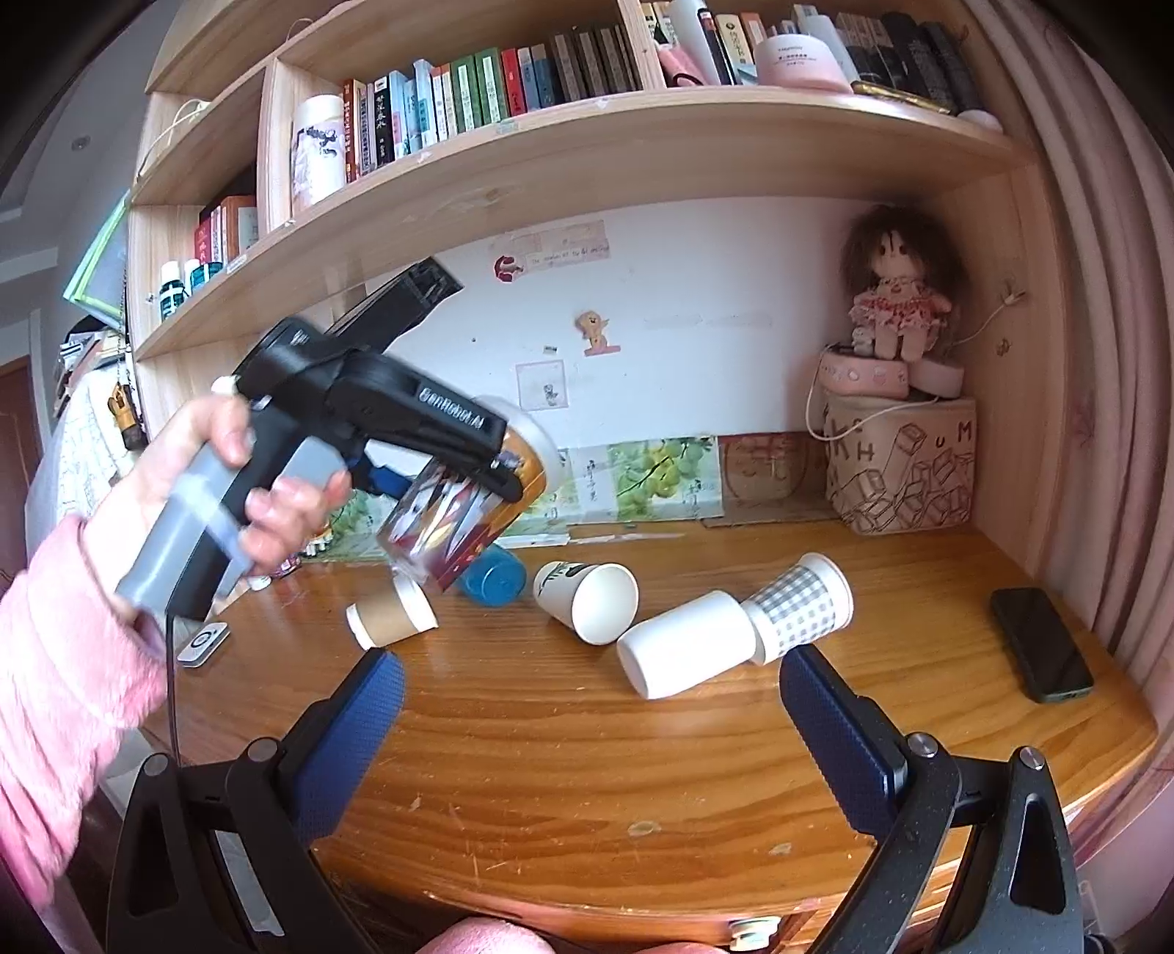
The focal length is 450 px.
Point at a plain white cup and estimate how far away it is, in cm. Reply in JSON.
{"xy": [593, 601], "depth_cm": 38.4}
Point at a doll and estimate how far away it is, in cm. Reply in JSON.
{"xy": [902, 269], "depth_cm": 38.9}
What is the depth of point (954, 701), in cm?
23.7
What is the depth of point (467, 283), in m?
0.58
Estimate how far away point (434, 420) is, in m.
0.18
